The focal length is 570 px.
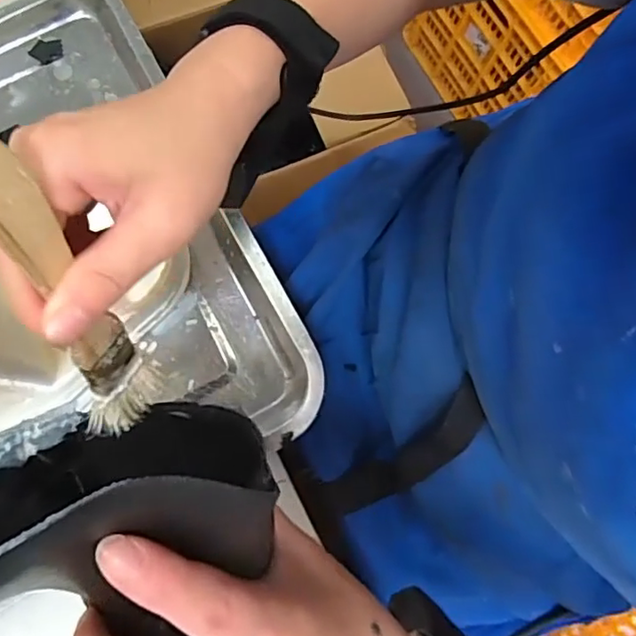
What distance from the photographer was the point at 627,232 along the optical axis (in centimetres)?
19.1

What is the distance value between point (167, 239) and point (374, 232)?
27.1 centimetres

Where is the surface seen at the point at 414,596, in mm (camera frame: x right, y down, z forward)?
(43, 128, 319)

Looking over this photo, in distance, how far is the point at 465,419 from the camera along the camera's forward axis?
0.380 metres

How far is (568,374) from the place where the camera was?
22.5cm

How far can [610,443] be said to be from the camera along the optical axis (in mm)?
195

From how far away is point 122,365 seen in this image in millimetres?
230

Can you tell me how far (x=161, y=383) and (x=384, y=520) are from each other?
0.194m

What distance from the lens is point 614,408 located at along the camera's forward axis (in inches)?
7.58

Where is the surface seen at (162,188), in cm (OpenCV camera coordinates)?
(-5.2, -4.4, 18.0)

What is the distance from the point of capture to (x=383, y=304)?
429mm

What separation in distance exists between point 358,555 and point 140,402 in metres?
0.286

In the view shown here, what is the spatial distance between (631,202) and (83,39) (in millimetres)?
409

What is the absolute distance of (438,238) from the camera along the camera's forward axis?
0.385 m

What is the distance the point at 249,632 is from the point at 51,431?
0.369 feet

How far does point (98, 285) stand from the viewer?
0.180 metres

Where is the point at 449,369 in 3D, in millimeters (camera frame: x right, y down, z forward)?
(79, 26, 382)
